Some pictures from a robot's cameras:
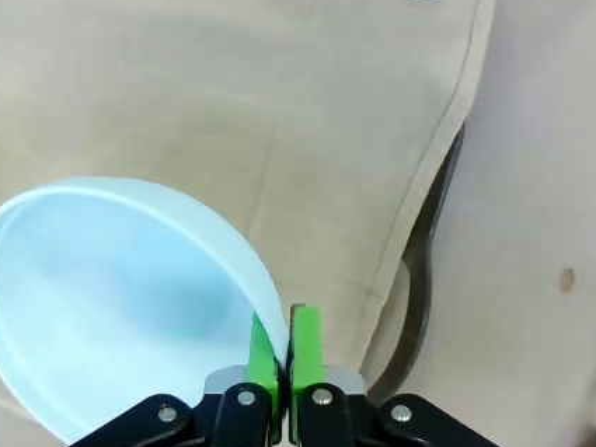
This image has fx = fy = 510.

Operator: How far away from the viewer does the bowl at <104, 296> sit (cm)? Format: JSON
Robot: {"value_cm": 17.2}
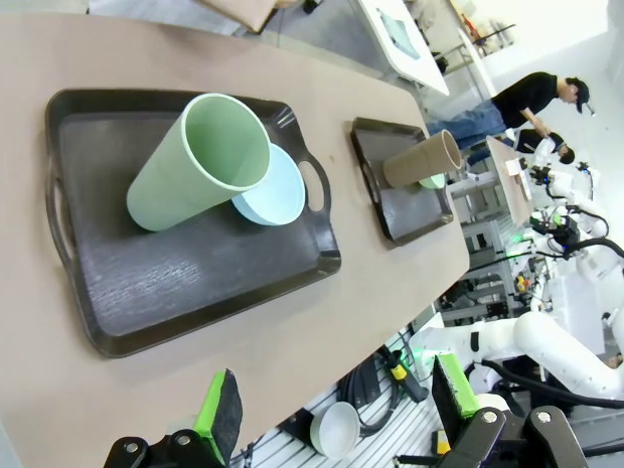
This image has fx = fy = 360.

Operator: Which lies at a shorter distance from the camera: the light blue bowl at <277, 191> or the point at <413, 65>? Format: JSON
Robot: {"value": "light blue bowl at <277, 191>"}
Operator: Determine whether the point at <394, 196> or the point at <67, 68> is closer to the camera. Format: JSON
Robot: {"value": "point at <67, 68>"}
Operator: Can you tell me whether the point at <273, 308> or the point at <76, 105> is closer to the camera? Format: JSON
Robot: {"value": "point at <76, 105>"}
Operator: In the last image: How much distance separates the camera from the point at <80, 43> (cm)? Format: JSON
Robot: {"value_cm": 33.8}
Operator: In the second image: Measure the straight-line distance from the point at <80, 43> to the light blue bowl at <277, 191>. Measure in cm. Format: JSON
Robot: {"value_cm": 32.6}
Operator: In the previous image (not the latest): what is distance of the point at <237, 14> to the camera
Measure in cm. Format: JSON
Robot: {"value_cm": 25.7}
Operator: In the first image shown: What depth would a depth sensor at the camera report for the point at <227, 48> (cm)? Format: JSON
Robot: {"value_cm": 26.3}
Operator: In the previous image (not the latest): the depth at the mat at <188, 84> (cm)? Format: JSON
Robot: {"value_cm": 27.3}
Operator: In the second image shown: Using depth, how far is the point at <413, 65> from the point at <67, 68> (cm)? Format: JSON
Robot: {"value_cm": 122.8}
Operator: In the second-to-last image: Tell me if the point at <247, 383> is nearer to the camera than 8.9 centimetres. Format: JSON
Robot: {"value": false}
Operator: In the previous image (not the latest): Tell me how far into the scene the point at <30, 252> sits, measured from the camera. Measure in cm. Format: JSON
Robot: {"value_cm": 16.0}
